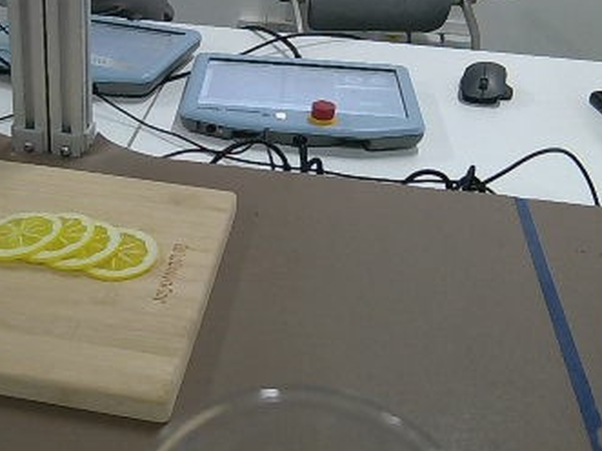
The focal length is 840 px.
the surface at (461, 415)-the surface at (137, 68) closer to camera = the surface at (461, 415)
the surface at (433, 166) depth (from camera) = 1.00 meters
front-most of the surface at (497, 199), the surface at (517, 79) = the surface at (497, 199)
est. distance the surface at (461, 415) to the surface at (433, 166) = 0.54 meters
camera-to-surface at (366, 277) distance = 0.61 meters
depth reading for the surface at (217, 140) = 1.00 meters
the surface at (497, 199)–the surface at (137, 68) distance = 0.57 meters
